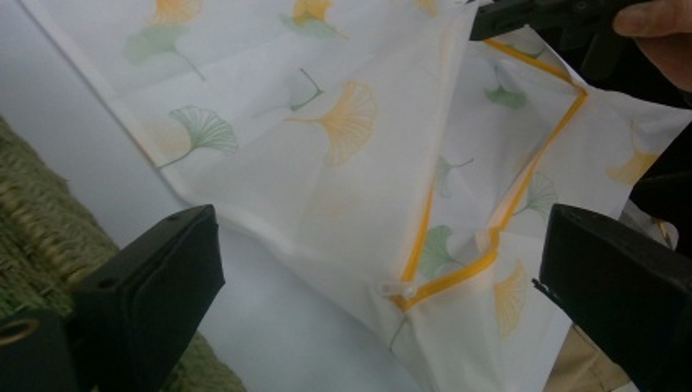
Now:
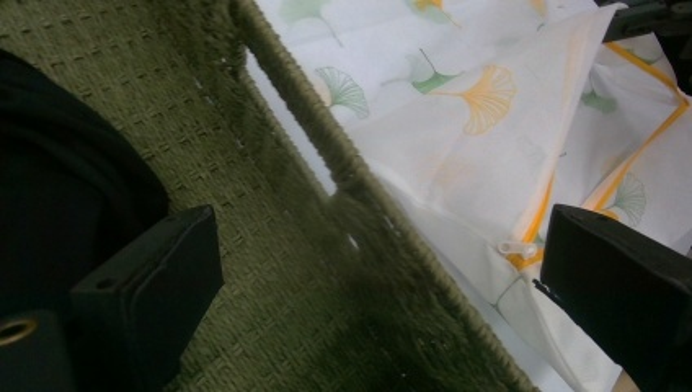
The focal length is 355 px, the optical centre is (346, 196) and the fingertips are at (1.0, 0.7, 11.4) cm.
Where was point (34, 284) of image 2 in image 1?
out of view
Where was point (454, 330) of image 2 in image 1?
out of view
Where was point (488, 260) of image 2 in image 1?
[373, 303]
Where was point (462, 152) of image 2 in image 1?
[328, 186]
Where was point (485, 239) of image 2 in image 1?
[366, 280]
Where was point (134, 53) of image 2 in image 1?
out of view
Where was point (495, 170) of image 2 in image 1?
[366, 204]
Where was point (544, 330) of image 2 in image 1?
[430, 377]
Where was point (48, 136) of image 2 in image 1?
out of view
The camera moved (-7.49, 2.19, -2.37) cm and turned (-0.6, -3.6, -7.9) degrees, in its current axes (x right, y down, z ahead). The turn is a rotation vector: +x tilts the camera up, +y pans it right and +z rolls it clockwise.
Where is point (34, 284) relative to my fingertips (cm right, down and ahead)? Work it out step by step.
Match in image 1: out of view, so can't triangulate
Depth by eye ≈ 13.9 cm
Right of the camera = (x - centre x) · depth / focal length = (34 - 346) · 13.9 / 355 = -12.2 cm
Down from the camera = (y - centre y) · depth / focal length = (284 - 196) · 13.9 / 355 = 3.4 cm
Offset = (right, down, depth) - fingertips = (-12.2, 3.4, 13.9) - (1.0, 0.7, 11.4) = (-13.2, 2.7, 2.5) cm
Would the fingertips close on that exact spot? no
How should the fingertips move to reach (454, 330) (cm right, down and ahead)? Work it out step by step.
Match in image 1: out of view, so can't triangulate
Depth by eye ≈ 13.6 cm
Right of the camera = (x - centre x) · depth / focal length = (454 - 346) · 13.6 / 355 = 4.1 cm
Down from the camera = (y - centre y) · depth / focal length = (330 - 196) · 13.6 / 355 = 5.1 cm
Offset = (right, down, depth) - fingertips = (4.1, 5.1, 13.6) - (1.0, 0.7, 11.4) = (3.1, 4.4, 2.2) cm
Would the fingertips close on that exact spot? no
